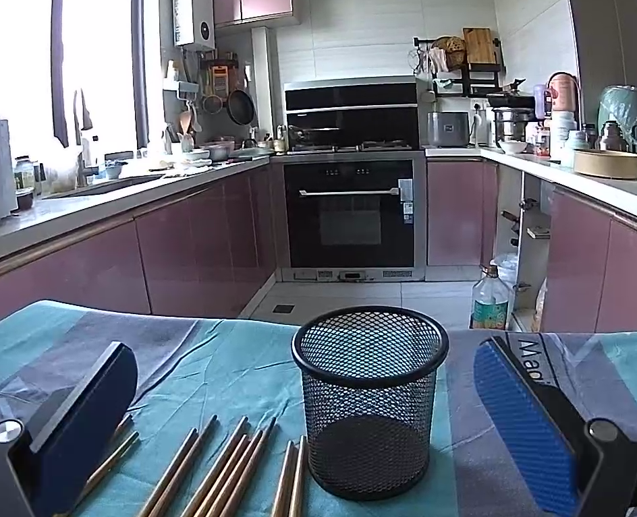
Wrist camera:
Input: For this photo, is the surface at x=341, y=112 or the surface at x=172, y=516 closer to the camera?
Output: The surface at x=172, y=516
Input: Looking at this photo, what's the depth of the surface at x=52, y=239?
Output: 0.78 m
Input: What depth would a depth sensor at the camera report for the surface at x=327, y=240?
Output: 2.51 m
